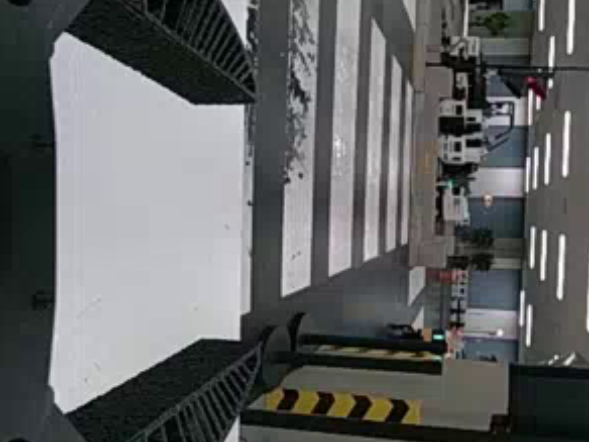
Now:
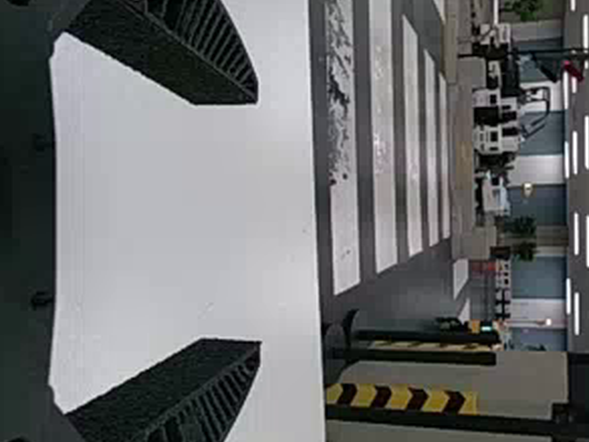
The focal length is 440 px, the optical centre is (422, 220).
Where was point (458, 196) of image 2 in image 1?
[418, 204]
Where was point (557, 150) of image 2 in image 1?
[519, 164]
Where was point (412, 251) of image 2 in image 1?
[367, 256]
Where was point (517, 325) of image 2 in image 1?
[470, 335]
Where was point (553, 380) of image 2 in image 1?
[495, 391]
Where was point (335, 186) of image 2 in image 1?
[290, 185]
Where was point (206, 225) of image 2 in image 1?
[98, 213]
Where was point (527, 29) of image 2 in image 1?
[496, 44]
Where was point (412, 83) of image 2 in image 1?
[378, 87]
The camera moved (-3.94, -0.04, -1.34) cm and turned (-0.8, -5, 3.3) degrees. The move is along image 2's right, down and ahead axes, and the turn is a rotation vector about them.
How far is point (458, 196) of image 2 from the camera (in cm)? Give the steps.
In image 1: (418, 204)
Lens distortion: small
Without the rotation = (418, 204) rotated by (0.8, 5, -3.3) degrees = (455, 197)
Disparity in x = 455 - 458 = -3 px, too small to triangulate
Estimated depth ≈ 689.1 cm
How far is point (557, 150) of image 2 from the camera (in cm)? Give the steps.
In image 1: (519, 164)
Lens distortion: small
Without the rotation = (519, 164) rotated by (0.8, 5, -3.3) degrees = (557, 150)
Disparity in x = 557 - 557 = 0 px, too small to triangulate
Estimated depth ≈ 1148.0 cm
